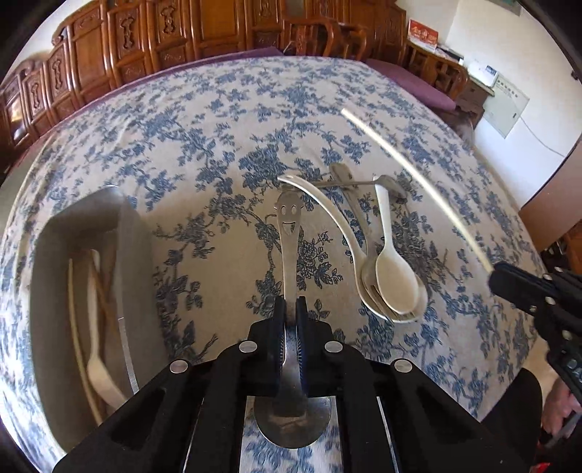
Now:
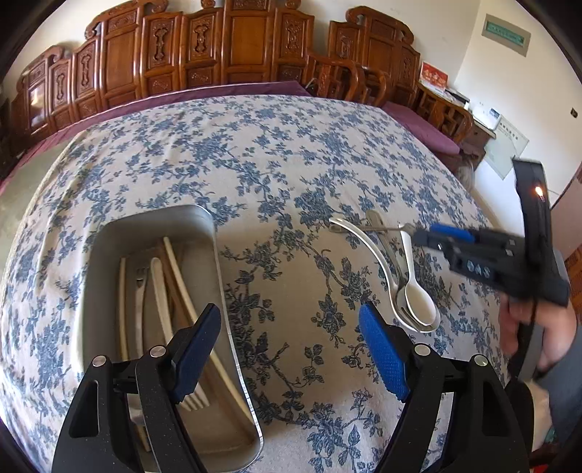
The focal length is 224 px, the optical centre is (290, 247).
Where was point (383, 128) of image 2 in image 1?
[362, 79]
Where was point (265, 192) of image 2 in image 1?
[208, 157]
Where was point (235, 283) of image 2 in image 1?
[163, 266]
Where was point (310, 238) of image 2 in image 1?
[252, 203]
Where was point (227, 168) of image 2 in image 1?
[172, 139]
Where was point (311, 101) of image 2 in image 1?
[279, 60]
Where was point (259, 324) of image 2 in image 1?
[186, 312]
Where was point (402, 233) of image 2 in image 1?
[377, 187]
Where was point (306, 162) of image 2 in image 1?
[260, 119]
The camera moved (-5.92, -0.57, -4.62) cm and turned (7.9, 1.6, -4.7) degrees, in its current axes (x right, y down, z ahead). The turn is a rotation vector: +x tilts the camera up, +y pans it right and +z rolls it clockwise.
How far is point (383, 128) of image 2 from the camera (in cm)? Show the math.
Same point in image 1: (362, 79)
Lens distortion: too large to triangulate
Depth ≈ 49.5 cm
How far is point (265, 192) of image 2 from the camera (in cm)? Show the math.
Same point in image 1: (208, 157)
Lens distortion: too large to triangulate
Depth ≈ 28.1 cm
